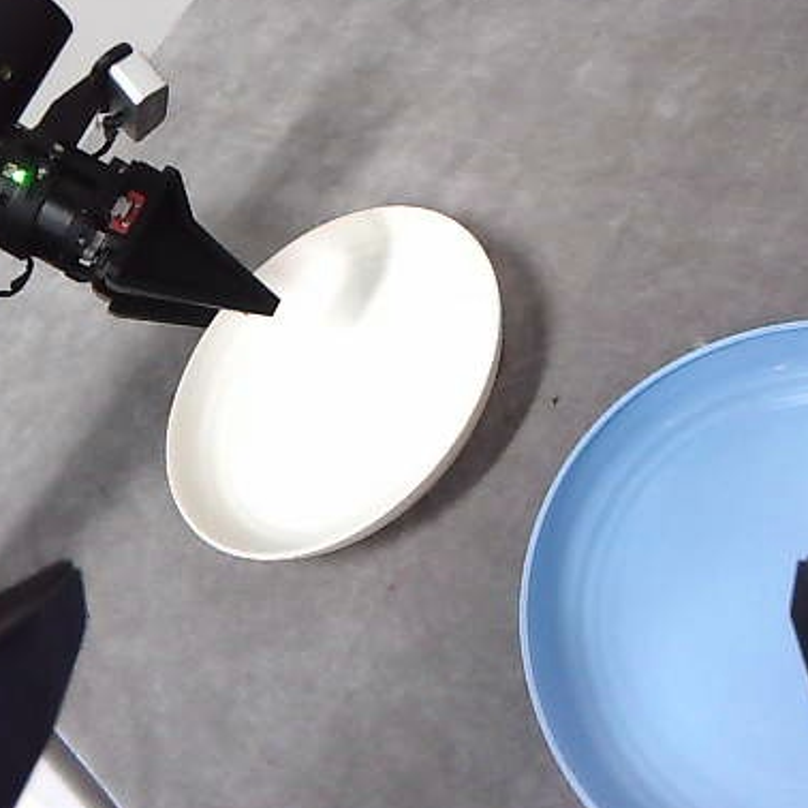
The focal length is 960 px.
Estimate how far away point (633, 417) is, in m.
0.371
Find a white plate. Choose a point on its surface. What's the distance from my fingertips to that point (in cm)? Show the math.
Where the fingertips would meet: at (445, 589), depth ≈ 12.3 cm
White plate: at (323, 413), depth ≈ 48.5 cm
Ahead = object depth - fingertip depth = 48.5 - 12.3 = 36.2 cm
Right of the fingertips ≈ -5.9 cm
Down from the fingertips ≈ -0.2 cm
Total distance = sqrt(ahead^2 + right^2 + down^2) = sqrt(36.2^2 + (-5.9)^2 + (-0.2)^2) = 36.7 cm
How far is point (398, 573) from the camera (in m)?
0.421
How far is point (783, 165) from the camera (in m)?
0.429
